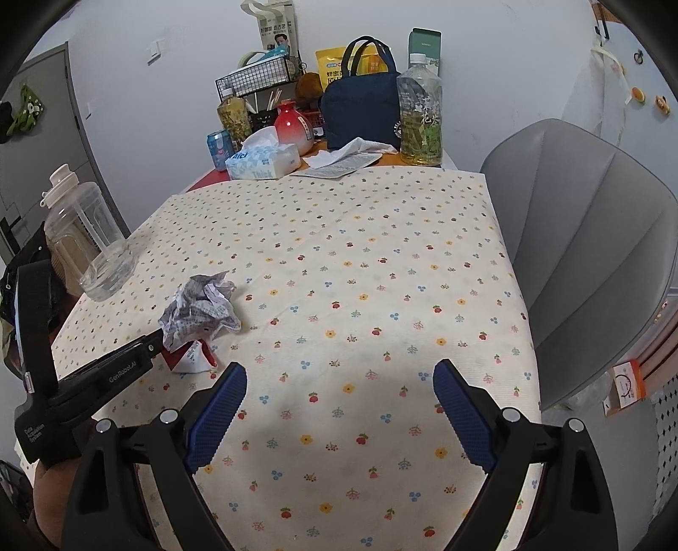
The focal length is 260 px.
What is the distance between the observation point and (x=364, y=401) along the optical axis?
0.557 ft

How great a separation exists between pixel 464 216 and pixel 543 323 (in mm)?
337

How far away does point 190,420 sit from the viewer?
6.7cm

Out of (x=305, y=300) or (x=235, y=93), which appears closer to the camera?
(x=305, y=300)

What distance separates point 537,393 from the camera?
0.15 m

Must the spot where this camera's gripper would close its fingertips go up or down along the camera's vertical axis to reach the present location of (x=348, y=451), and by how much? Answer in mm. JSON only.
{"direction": "down", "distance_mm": 68}

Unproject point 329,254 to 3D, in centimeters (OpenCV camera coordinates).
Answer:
(-1.0, -4.0, 28.4)

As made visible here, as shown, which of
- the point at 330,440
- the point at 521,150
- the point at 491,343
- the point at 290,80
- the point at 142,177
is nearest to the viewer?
the point at 330,440

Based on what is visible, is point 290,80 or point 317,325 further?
point 290,80

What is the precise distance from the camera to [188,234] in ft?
1.23

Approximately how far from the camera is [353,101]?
448 millimetres

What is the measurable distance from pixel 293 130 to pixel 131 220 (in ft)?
4.80

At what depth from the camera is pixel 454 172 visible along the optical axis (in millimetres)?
395

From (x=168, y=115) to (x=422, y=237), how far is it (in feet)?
3.97

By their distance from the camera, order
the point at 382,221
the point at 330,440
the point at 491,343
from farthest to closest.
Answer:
the point at 382,221 > the point at 491,343 > the point at 330,440

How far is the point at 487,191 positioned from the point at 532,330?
1.084ft

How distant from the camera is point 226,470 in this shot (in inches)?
5.47

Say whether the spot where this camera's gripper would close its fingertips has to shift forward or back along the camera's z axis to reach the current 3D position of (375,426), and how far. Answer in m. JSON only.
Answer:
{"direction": "forward", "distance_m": 0.027}

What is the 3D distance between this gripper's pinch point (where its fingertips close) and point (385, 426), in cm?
6.7

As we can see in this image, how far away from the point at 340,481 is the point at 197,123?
1.21 m

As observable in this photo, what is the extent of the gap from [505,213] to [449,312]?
41.1 centimetres

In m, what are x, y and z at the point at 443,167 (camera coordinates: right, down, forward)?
(0.208, -0.245, 0.448)

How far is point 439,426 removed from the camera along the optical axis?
5.84 inches

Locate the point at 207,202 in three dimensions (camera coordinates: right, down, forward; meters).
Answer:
(-0.264, -0.177, 0.456)

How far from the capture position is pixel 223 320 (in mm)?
199

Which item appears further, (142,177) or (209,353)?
(142,177)

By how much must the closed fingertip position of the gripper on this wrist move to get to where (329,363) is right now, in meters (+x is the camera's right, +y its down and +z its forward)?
(-0.008, 0.019, 0.064)
